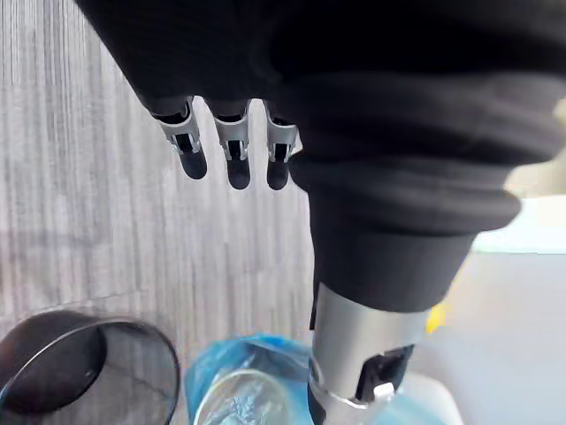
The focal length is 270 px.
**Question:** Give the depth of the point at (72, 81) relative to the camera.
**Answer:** ~18in

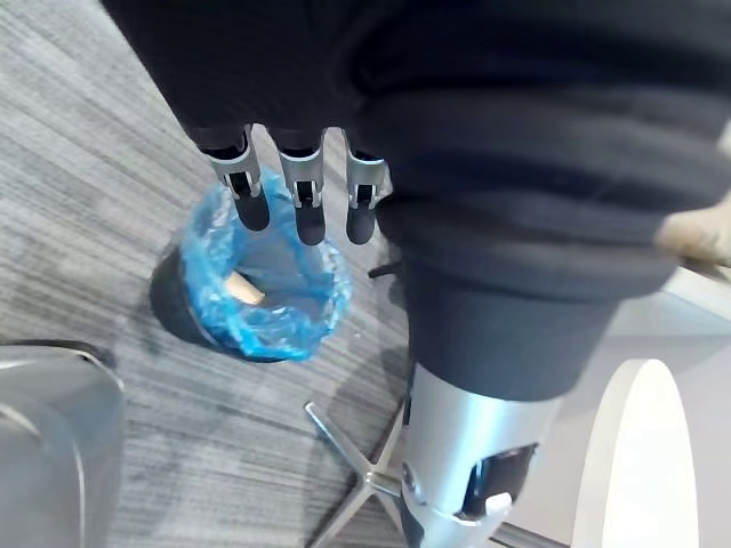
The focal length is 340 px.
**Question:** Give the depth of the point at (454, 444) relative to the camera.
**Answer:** ~3in

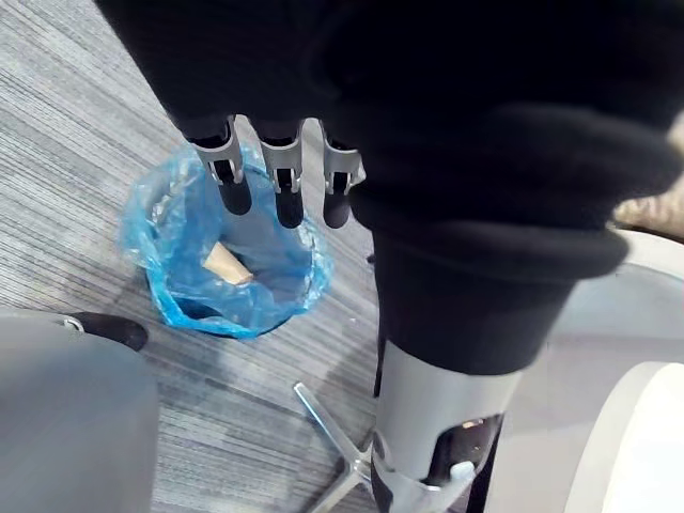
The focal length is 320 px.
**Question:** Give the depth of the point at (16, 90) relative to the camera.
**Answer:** ~18in

